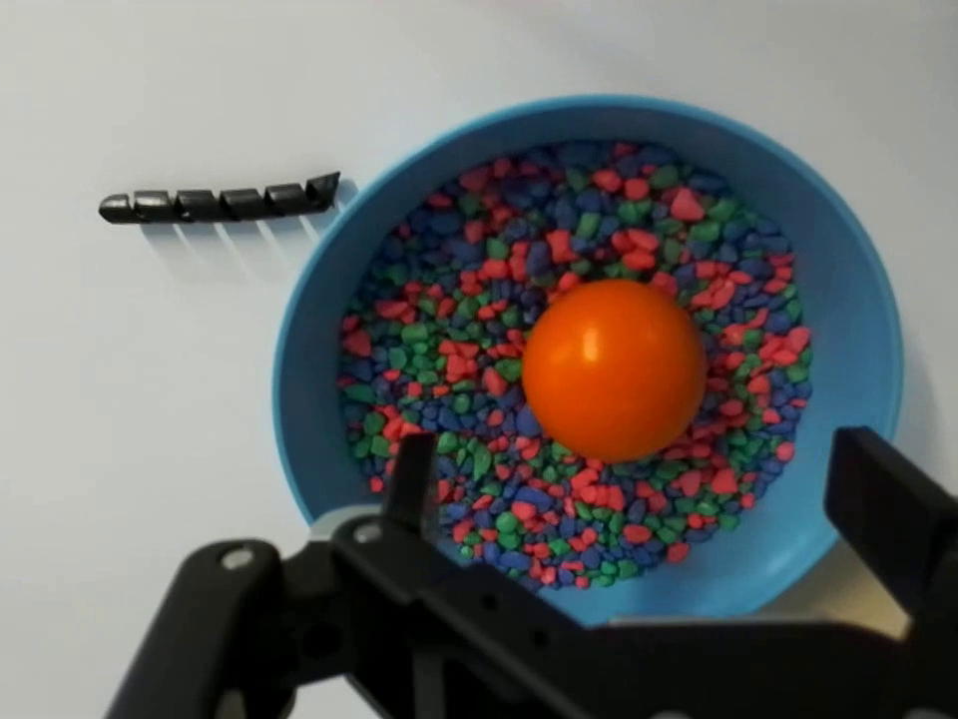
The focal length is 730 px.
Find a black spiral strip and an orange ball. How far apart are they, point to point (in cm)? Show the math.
Black spiral strip: at (196, 206), depth ≈ 23.9 cm
Orange ball: at (612, 358), depth ≈ 18.9 cm
Offset across the image ≈ 13.7 cm
Depth offset = 23.9 - 18.9 = 5.0 cm
Distance = sqrt(offset across the image^2 + depth offset^2) = sqrt(13.7^2 + 5.0^2) = 14.6 cm
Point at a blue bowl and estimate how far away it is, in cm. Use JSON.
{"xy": [745, 565], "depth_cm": 23.7}
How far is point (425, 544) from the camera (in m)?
0.111
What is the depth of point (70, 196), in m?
0.246
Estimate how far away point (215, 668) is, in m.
0.085
